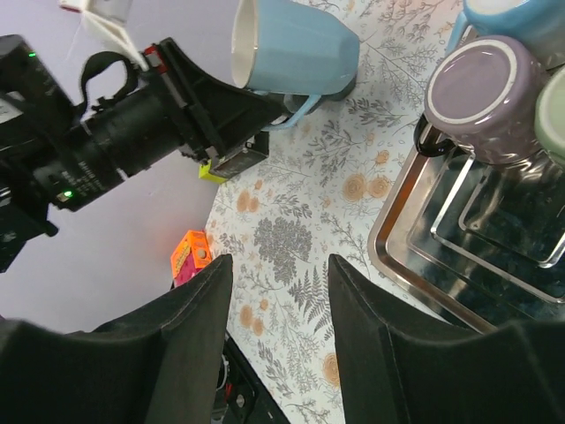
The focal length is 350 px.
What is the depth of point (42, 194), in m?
0.26
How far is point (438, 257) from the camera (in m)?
0.36
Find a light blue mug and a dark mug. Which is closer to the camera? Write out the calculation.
Light blue mug: pixel (293, 48), depth ≈ 29.4 cm
Dark mug: pixel (433, 143), depth ≈ 38.4 cm
Depths: 29.4 < 38.4
Answer: light blue mug
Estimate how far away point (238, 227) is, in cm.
68.7
